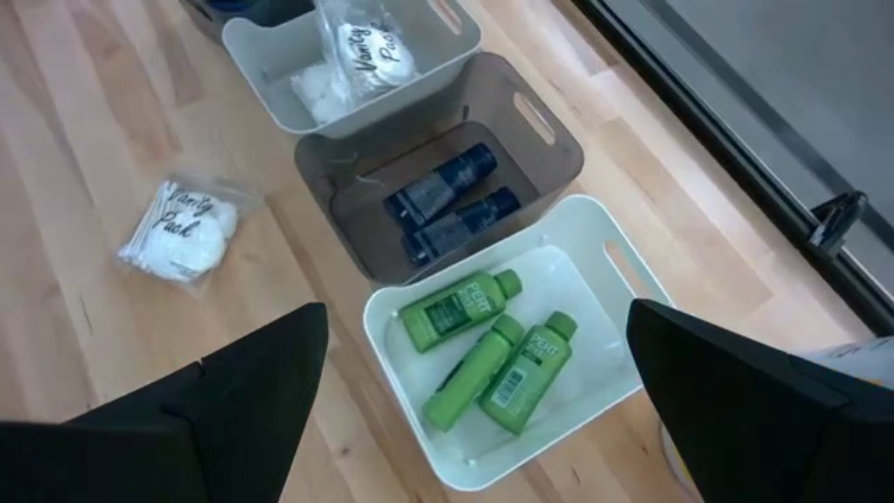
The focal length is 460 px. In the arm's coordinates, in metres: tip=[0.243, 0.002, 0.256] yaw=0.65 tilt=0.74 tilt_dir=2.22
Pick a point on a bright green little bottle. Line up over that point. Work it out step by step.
Bright green little bottle: pixel (457, 308)
Going straight down, the gripper lands at: (459, 395)
Gap right in the picture ≈ 0.000 m
Gap up in the picture ≈ 0.066 m
Picture right, in the arm's axes = (cos(yaw), sin(yaw)) = (cos(0.65), sin(0.65)) = (0.796, 0.605)
Picture up, in the arm's axes = (-sin(yaw), cos(yaw)) = (-0.605, 0.796)
Move = gap right × picture right + gap up × picture up = 0.000 × (0.796, 0.605) + 0.066 × (-0.605, 0.796) = (-0.040, 0.053) m
Target = tip + move = (0.243, 0.002) + (-0.040, 0.053) = (0.203, 0.055) m
Distance to move = √((-0.040)² + 0.053²) = 0.066 m
Lined up to begin with (within 0.02 m)? 0.066 ≥ 0.02, so no
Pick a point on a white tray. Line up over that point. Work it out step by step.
White tray: pixel (556, 256)
Going straight down, the gripper lands at: (459, 395)
Gap right in the picture ≈ 0.088 m
Gap up in the picture ≈ 0.120 m
Picture right, in the arm's axes = (cos(yaw), sin(yaw)) = (cos(0.65), sin(0.65)) = (0.796, 0.605)
Picture up, in the arm's axes = (-sin(yaw), cos(yaw)) = (-0.605, 0.796)
Move = gap right × picture right + gap up × picture up = 0.088 × (0.796, 0.605) + 0.120 × (-0.605, 0.796) = (-0.003, 0.149) m
Target = tip + move = (0.243, 0.002) + (-0.003, 0.149) = (0.240, 0.151) m
Distance to move = √((-0.003)² + 0.149²) = 0.149 m
Lined up to begin with (within 0.02 m)? 0.149 ≥ 0.02, so no
